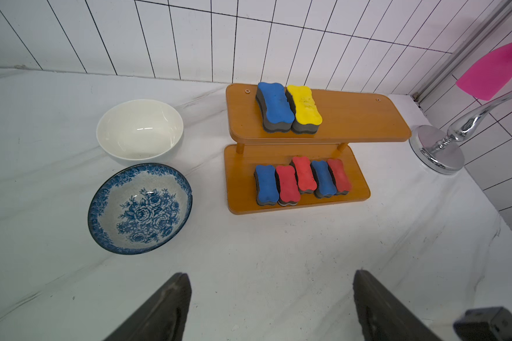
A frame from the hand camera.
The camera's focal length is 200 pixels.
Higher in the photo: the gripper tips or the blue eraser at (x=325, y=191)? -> The blue eraser at (x=325, y=191)
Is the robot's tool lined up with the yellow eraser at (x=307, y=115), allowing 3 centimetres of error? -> No
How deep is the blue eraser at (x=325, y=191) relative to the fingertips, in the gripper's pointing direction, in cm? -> 24.2 centimetres
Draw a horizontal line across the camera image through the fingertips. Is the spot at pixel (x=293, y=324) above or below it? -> Below
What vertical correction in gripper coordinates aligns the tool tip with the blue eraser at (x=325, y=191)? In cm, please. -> Down: 11.1 centimetres
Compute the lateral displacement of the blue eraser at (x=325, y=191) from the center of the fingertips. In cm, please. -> Right: 10.9 centimetres
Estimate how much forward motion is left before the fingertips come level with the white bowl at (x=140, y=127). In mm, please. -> 277 millimetres
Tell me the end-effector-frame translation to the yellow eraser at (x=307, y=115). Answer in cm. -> Right: 5.4 centimetres, up: 3.0 centimetres, forward: 19.3 centimetres
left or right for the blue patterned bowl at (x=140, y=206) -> Left
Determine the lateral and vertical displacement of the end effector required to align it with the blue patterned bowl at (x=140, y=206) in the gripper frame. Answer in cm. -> Left: 18.9 centimetres, down: 9.4 centimetres
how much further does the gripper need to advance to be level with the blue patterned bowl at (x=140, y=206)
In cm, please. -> 17.6 centimetres
